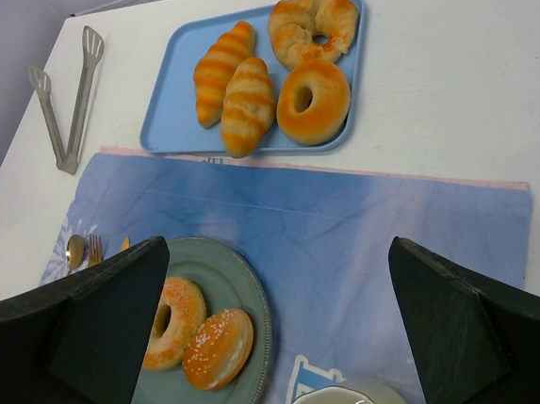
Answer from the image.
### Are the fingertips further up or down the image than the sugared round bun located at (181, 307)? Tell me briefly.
The fingertips are further up in the image.

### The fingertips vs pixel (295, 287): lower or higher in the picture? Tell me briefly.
In the picture, the fingertips appear higher than pixel (295, 287).

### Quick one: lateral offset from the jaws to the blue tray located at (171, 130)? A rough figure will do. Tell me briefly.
6 in left, more or less.

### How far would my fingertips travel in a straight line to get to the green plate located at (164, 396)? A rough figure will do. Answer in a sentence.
I estimate 13 in.

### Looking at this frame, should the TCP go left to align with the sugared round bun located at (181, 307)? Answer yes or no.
Yes.

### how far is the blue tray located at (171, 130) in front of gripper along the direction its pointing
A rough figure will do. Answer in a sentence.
That'd be 13 in.

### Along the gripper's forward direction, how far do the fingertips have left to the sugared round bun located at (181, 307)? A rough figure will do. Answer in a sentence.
It's 3 in.

